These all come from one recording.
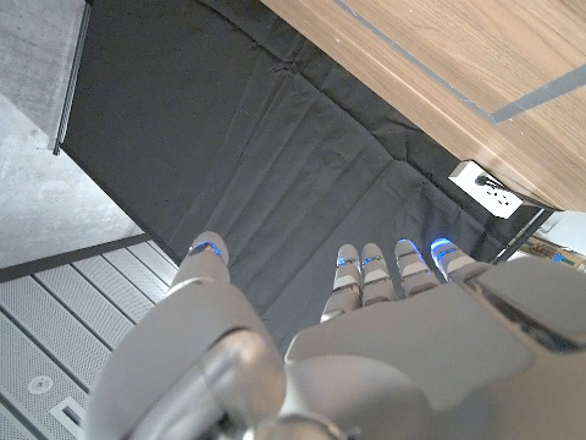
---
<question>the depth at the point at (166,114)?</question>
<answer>39.8 inches.</answer>
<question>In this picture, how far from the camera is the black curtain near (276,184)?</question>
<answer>35.8 inches.</answer>
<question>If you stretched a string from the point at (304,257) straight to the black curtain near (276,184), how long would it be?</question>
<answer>9.5 inches.</answer>
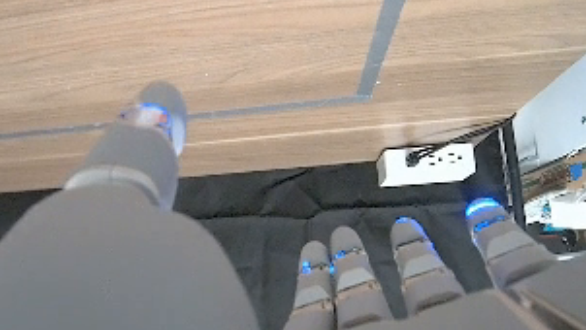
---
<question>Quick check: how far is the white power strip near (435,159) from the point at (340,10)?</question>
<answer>16.2 inches.</answer>
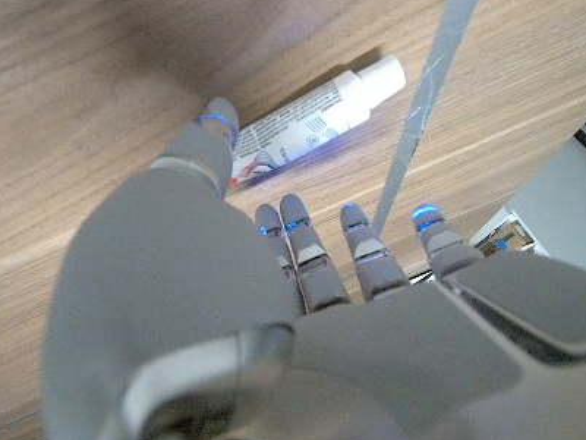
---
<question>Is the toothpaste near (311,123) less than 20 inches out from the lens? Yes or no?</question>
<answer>Yes.</answer>
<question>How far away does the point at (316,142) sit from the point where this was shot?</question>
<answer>6.7 inches.</answer>
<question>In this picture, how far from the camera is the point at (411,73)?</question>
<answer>7.8 inches.</answer>
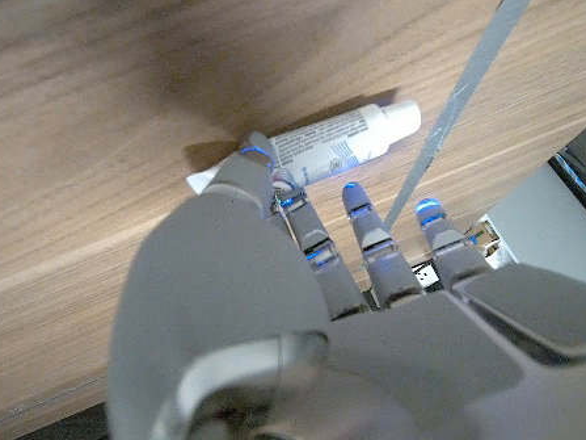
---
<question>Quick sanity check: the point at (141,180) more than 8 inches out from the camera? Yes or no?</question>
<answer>No.</answer>
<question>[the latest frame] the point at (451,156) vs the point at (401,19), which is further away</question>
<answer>The point at (451,156).</answer>
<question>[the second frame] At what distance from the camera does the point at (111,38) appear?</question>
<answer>14.6 inches.</answer>
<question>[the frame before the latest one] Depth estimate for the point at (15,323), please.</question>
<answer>9.1 inches.</answer>
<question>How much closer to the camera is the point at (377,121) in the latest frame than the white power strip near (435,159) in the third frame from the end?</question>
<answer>22.4 inches.</answer>
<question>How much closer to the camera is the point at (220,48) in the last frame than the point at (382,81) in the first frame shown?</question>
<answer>18.9 inches.</answer>
